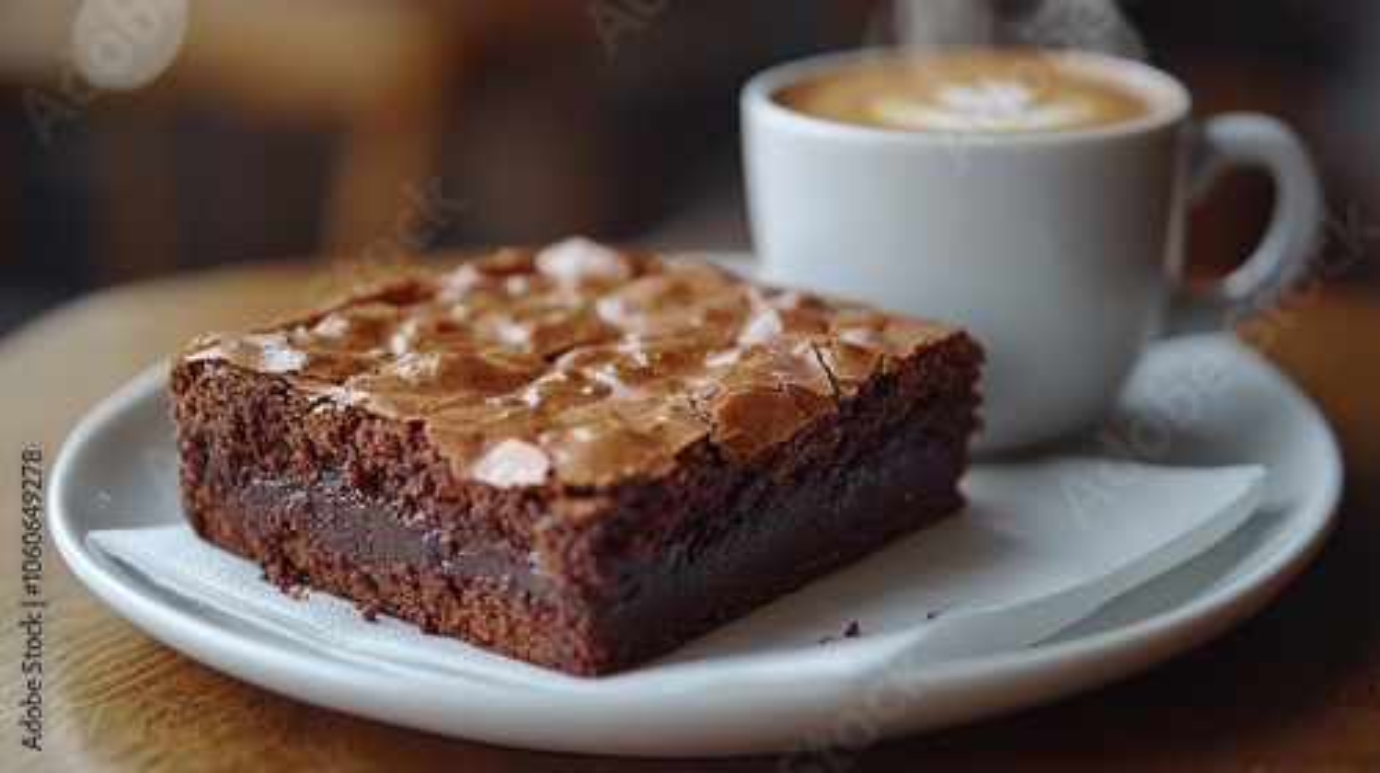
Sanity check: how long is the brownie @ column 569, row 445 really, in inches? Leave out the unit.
4.8

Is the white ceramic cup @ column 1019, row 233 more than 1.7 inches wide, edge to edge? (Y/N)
Y.

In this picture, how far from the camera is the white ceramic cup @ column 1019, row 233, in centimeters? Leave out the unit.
46.3

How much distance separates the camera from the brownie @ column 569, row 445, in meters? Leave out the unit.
0.375

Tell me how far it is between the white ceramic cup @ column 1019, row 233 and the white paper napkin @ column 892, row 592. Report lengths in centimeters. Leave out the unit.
8.2

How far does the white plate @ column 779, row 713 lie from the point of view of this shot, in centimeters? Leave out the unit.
35.0

